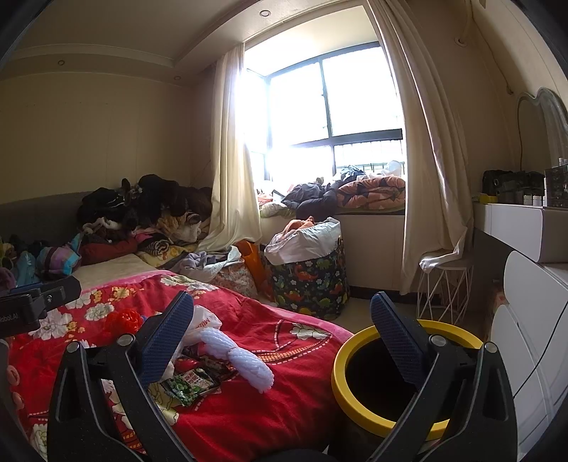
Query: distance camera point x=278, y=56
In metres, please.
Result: Around 2.1 metres.
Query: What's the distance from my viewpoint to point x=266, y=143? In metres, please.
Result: It's about 2.8 metres away.
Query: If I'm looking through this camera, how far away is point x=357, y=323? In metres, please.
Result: Depth: 1.2 metres.
